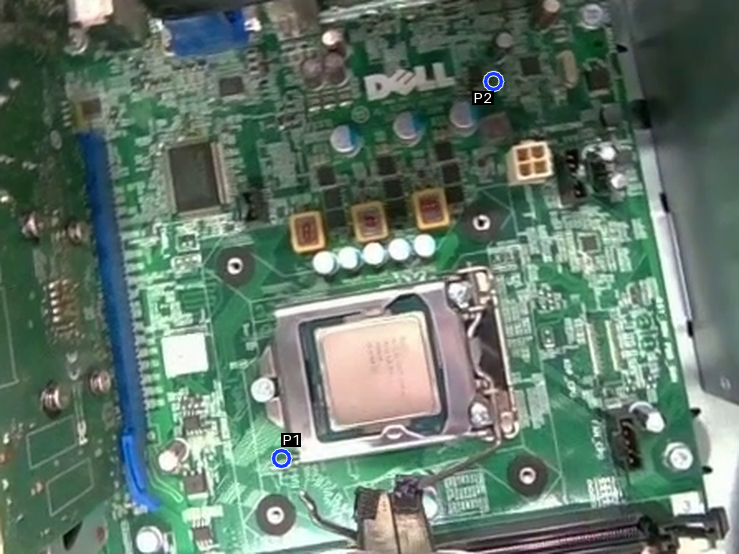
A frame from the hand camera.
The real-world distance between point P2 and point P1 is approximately 5.1 inches.
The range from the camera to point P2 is 7.7 inches.
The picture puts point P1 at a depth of 7.8 inches.
